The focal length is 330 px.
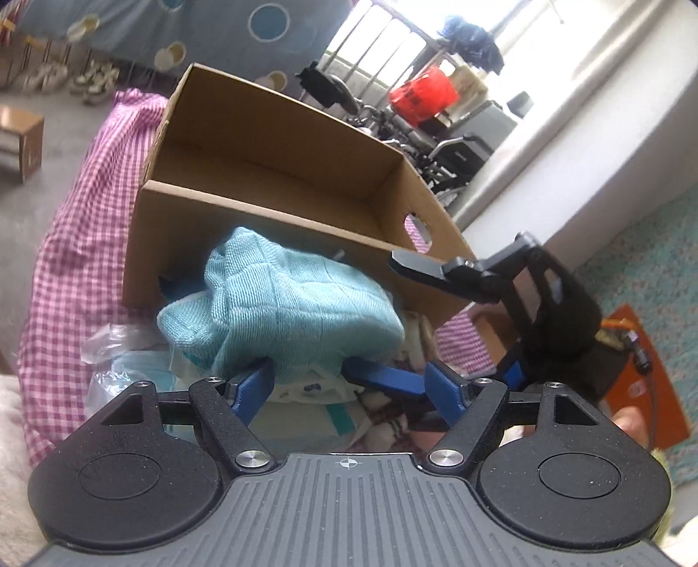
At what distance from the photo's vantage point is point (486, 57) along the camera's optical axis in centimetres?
118.6

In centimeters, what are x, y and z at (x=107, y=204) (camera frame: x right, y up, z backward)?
(-23.2, 8.0, -24.3)

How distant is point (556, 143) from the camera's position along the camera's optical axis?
0.91m

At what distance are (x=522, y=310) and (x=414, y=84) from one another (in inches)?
58.28

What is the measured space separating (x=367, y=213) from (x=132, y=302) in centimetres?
40.8

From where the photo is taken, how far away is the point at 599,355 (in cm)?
16.0

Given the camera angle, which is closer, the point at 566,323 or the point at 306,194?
the point at 566,323

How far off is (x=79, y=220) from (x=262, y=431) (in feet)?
0.75

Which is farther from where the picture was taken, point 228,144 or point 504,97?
point 504,97

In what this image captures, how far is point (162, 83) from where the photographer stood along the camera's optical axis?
1.23m

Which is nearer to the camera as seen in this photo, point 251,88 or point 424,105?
point 251,88

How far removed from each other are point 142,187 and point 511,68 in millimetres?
2276

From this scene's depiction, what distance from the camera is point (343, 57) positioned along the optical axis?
147.5 centimetres

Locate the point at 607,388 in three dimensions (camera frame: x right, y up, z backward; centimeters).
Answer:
(16.4, -6.4, -15.4)

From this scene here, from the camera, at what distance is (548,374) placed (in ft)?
0.55

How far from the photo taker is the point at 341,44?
139.2 cm

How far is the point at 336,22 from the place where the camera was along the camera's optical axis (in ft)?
4.13

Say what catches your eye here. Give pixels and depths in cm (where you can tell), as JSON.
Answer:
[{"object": "pink gingham cover", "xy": [66, 244]}, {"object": "cardboard box", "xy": [262, 140], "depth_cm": 41.4}, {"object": "teal knitted cloth", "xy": [279, 301], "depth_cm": 15.0}]
